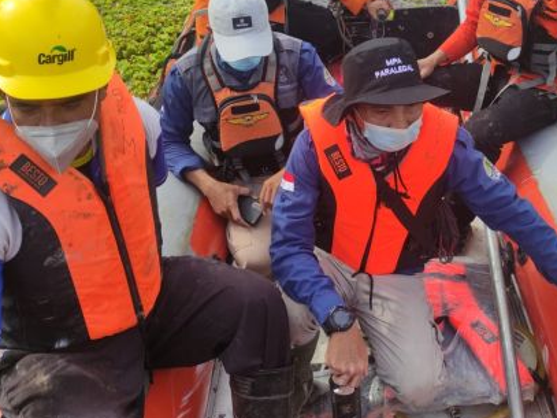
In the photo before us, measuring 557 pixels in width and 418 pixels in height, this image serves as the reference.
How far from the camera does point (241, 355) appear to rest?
82.3 inches

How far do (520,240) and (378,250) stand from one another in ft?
1.61

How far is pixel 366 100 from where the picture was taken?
2000 millimetres

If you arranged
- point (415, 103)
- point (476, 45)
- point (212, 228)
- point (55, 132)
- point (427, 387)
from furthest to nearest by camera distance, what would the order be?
point (476, 45) > point (212, 228) > point (427, 387) > point (415, 103) > point (55, 132)

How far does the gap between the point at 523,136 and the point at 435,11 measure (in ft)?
5.01

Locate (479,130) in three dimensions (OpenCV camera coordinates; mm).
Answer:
(992, -384, 3246)

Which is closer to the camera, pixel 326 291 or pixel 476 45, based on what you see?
pixel 326 291

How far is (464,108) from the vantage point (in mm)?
4003

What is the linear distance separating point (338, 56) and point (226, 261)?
6.73 feet

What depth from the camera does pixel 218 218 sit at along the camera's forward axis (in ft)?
10.4

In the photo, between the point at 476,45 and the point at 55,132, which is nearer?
the point at 55,132

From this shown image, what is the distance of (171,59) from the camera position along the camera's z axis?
4.03 m

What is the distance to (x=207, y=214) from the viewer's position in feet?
10.1

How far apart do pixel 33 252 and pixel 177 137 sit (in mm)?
1564

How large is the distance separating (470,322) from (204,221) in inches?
48.5

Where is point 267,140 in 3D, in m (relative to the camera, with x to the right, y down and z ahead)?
(-0.05, -0.31, 3.07)

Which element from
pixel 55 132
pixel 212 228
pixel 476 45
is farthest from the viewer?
pixel 476 45

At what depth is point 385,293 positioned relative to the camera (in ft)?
8.24

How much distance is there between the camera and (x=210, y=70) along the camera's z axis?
9.71ft

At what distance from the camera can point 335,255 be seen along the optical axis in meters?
2.52

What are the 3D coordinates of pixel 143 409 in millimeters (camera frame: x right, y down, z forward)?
(-407, 601, 2052)

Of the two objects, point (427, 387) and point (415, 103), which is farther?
point (427, 387)

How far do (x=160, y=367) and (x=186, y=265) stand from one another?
0.35 m
